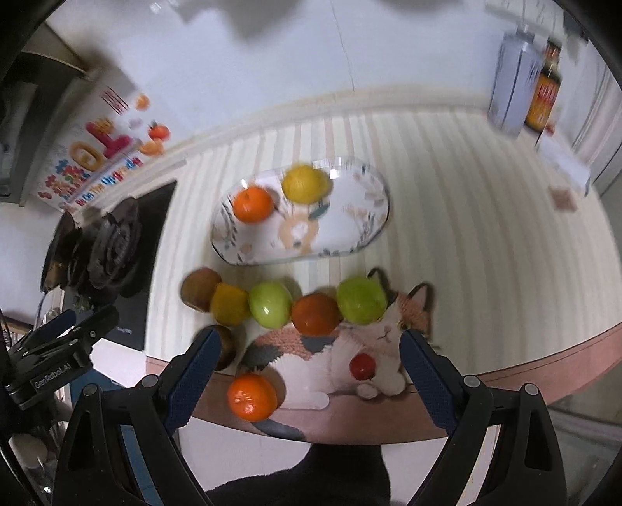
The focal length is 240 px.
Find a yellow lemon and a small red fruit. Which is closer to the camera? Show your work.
Yellow lemon: pixel (305, 185), depth ~ 30.6 cm
Small red fruit: pixel (364, 364), depth ~ 25.1 cm
Depths: 25.1 < 30.6
Answer: small red fruit
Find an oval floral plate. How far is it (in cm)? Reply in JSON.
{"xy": [348, 218], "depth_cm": 32.9}
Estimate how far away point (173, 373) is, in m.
0.073
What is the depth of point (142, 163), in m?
0.509
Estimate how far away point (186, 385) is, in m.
0.073
